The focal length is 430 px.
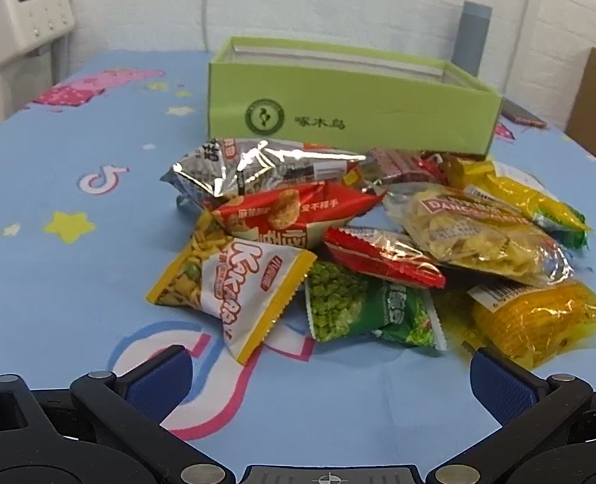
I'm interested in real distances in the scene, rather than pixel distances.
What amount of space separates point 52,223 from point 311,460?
9.91 inches

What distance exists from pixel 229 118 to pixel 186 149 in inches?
2.29

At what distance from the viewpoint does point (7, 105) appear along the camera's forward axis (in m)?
0.627

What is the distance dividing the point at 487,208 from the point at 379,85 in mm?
176

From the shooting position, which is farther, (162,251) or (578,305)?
(162,251)

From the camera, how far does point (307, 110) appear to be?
15.05 inches

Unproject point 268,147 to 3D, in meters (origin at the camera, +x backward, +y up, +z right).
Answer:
(-0.255, 0.056, -0.018)

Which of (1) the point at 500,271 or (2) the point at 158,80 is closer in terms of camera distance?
(1) the point at 500,271

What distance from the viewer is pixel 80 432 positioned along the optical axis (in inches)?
3.36

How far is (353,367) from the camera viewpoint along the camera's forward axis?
0.216 m

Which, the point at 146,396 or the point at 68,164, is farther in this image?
the point at 68,164

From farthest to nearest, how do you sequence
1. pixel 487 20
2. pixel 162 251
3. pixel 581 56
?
pixel 581 56 > pixel 487 20 > pixel 162 251

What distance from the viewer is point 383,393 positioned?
0.204 metres

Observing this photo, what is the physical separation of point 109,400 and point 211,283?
0.136 metres

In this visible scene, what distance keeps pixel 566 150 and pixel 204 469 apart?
688 millimetres

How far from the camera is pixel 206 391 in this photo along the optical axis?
0.644 ft

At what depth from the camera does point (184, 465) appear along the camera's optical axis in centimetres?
6.4

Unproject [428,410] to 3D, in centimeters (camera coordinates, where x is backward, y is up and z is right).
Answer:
(-19.6, -8.4, 6.4)

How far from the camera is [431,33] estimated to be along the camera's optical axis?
0.805 metres

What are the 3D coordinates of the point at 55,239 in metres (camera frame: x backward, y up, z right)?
(-0.278, 0.002, -0.175)

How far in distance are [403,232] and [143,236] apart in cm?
17.6

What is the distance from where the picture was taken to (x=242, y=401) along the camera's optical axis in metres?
0.194

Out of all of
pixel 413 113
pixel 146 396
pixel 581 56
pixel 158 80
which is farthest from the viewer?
pixel 581 56
